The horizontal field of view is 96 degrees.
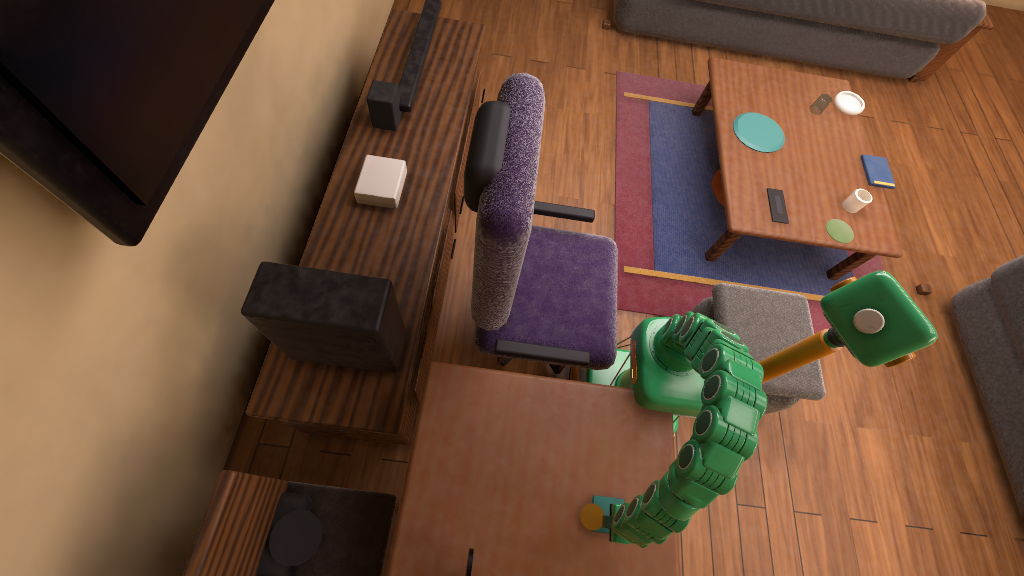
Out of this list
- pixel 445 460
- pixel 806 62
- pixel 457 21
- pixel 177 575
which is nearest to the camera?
pixel 445 460

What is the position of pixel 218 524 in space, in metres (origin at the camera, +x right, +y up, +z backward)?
(-0.737, -0.594, -1.156)

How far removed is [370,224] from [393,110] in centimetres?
56.1

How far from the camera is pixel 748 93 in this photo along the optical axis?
2.844 meters

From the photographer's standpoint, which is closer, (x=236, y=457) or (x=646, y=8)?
(x=236, y=457)

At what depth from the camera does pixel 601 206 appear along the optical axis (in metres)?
2.871

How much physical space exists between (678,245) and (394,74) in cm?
186.7

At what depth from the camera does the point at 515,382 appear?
5.067 feet

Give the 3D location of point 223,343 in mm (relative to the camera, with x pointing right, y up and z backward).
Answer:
(-1181, -227, -1886)

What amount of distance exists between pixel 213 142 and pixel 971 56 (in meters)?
5.779

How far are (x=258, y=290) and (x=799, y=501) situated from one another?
8.247ft

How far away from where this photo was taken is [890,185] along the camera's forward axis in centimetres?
258.3

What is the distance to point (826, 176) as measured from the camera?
2.602 meters

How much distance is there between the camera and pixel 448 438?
1.444 m

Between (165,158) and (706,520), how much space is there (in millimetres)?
2450

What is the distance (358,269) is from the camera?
1.896 meters

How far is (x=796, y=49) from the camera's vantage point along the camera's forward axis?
3542 millimetres

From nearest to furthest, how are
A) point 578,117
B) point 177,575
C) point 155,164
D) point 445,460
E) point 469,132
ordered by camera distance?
1. point 155,164
2. point 445,460
3. point 177,575
4. point 469,132
5. point 578,117

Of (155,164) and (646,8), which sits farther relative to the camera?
(646,8)

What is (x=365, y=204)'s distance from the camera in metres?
2.037

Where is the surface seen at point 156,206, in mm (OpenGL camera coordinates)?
(-873, 200, -1131)

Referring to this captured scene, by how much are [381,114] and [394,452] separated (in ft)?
5.147

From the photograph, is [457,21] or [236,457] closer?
[236,457]
